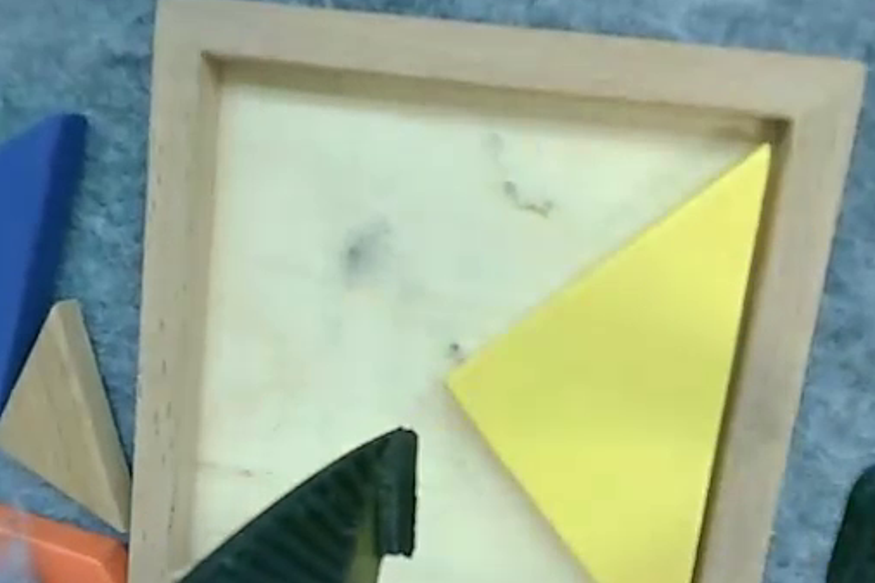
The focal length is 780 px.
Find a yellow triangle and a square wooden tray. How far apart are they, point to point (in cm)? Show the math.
Yellow triangle: pixel (635, 393), depth: about 13.5 cm
Square wooden tray: pixel (180, 289), depth: about 14.7 cm
Offset in the image plane: about 8.5 cm
Depth offset = 14.7 - 13.5 = 1.2 cm
Total distance = sqrt(offset in the image plane^2 + depth offset^2) = sqrt(8.5^2 + 1.2^2) = 8.6 cm
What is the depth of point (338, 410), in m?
0.153
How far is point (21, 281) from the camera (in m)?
0.153
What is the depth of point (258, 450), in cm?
15.8
